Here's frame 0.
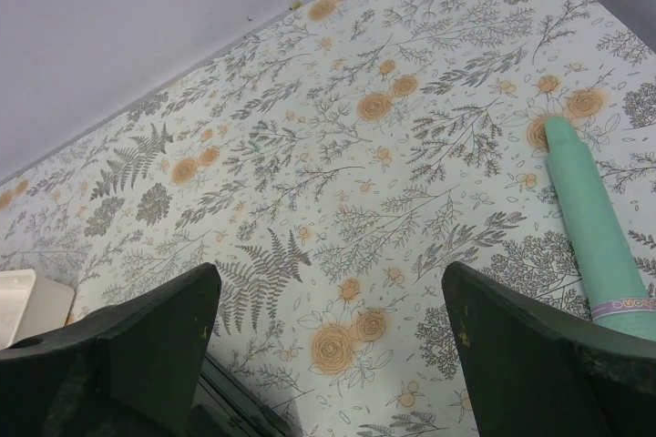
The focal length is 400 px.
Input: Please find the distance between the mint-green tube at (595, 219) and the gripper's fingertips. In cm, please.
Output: 24.5 centimetres.
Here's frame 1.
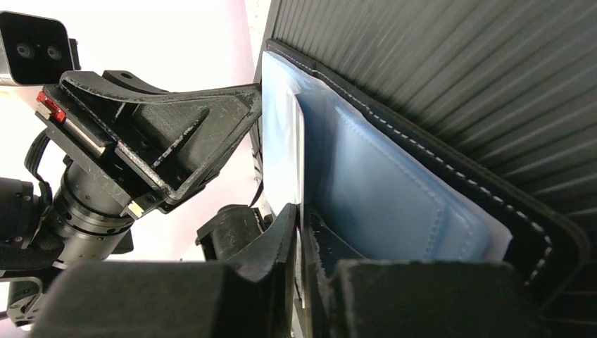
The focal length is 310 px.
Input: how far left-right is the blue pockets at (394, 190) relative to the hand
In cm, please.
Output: Right 3.4 centimetres.
